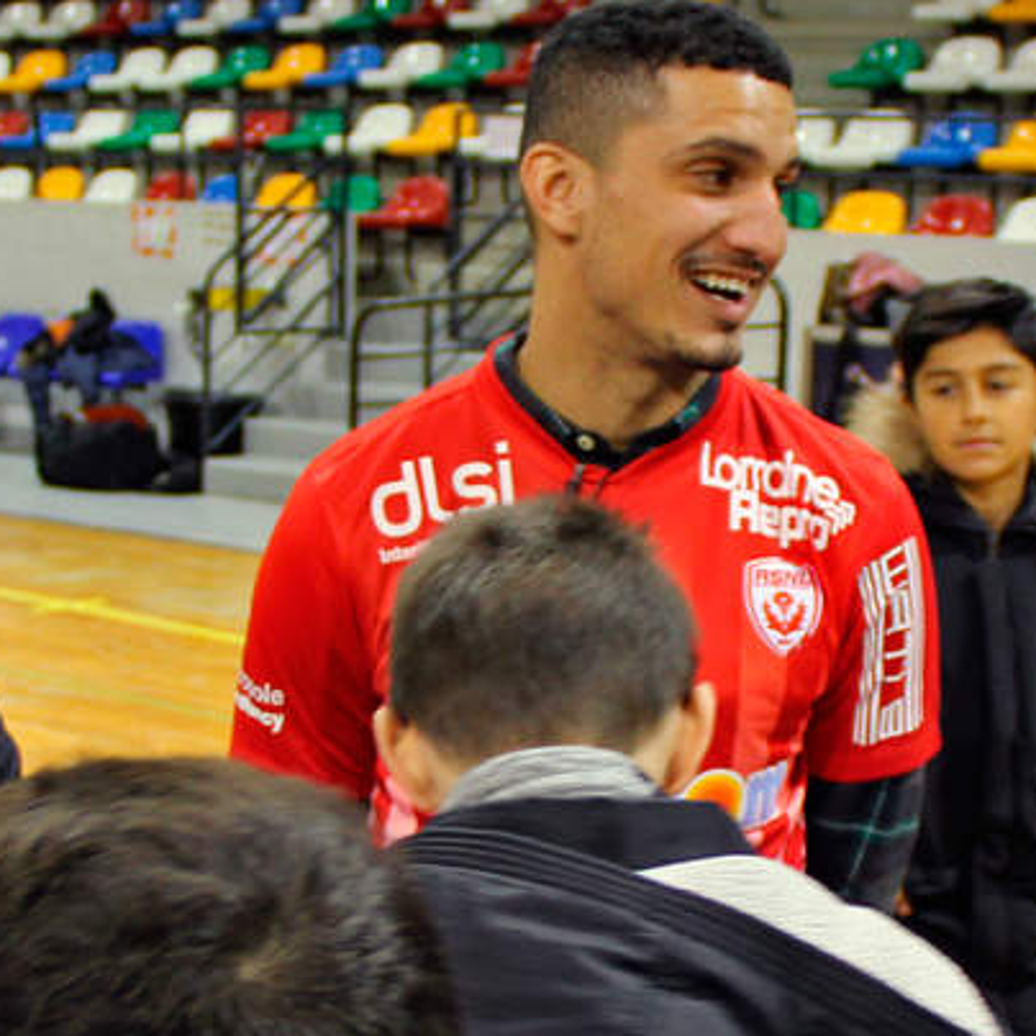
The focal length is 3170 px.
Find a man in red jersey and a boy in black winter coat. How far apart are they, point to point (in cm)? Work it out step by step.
Man in red jersey: pixel (639, 450), depth ≈ 240.3 cm
Boy in black winter coat: pixel (1016, 652), depth ≈ 334.9 cm
Gap across the image ≈ 38.2 cm
Depth gap = 334.9 − 240.3 = 94.6 cm
Total distance = √(gap across the image² + depth gap²) = √(38.2² + 94.6²) = 102.0 cm
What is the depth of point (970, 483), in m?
3.362
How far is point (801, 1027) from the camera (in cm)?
156.7
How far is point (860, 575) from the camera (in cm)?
247.7
